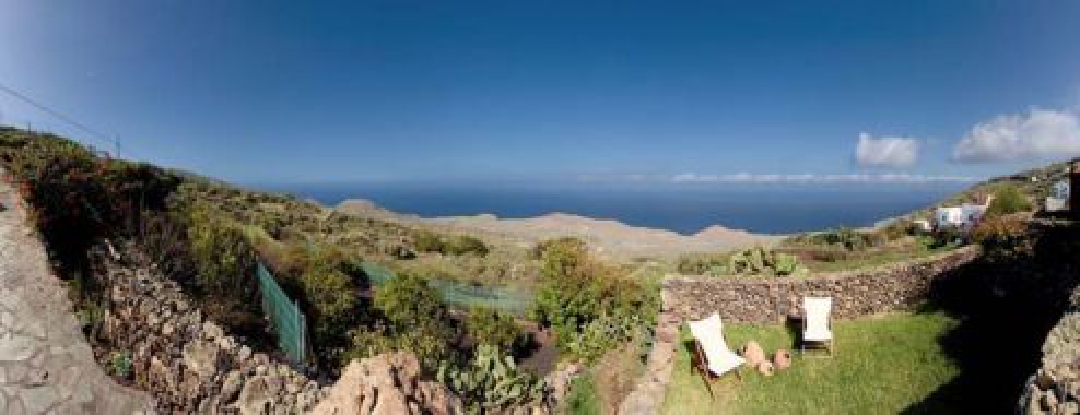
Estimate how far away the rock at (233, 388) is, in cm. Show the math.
Opposite edges: (238, 370), (223, 402)
True size ≈ 42.4 cm
Apparent size = √((238 − 223)² + (402 − 370)²) = 35 px
Focal length ≈ 650 px
Distance from the camera = focal length × true size / apparent size = 650 × 42.4 / 35 = 787.4 cm
